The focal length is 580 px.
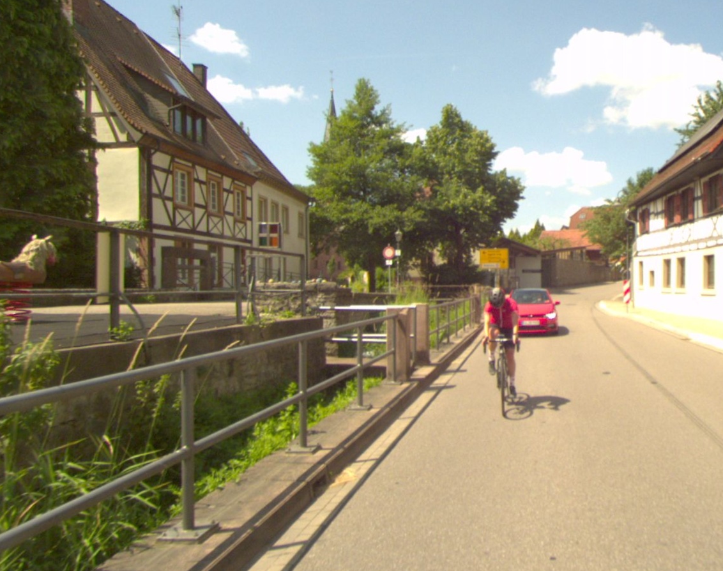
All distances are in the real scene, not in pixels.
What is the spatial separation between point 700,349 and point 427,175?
33.3m

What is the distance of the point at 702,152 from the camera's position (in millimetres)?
17697

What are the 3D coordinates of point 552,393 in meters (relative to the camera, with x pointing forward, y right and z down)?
(8.53, 2.97, 1.67)

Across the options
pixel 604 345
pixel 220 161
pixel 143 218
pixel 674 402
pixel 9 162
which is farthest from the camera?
pixel 220 161

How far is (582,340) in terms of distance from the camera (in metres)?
15.7

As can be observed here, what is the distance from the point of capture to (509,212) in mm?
44995

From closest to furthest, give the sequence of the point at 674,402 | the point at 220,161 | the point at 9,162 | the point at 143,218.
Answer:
the point at 674,402 → the point at 9,162 → the point at 143,218 → the point at 220,161

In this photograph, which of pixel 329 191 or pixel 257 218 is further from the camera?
pixel 329 191

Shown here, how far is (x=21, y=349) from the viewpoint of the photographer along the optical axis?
5977mm

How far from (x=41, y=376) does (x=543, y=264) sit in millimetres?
49197

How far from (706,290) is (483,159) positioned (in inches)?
1098

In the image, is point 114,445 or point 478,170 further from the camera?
point 478,170

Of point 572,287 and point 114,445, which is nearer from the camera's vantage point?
point 114,445

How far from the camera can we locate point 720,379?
850 centimetres

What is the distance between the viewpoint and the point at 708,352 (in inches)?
469

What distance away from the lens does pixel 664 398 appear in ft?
24.5

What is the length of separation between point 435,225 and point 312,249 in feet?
28.8

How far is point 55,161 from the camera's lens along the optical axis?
738 inches

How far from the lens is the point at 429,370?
10740 mm

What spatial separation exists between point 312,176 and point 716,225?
31.7 metres

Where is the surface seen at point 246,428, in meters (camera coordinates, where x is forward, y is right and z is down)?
(6.70, -1.10, 1.52)

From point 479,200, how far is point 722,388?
34213 mm

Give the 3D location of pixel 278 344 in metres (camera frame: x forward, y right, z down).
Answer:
(8.02, -0.94, 0.76)
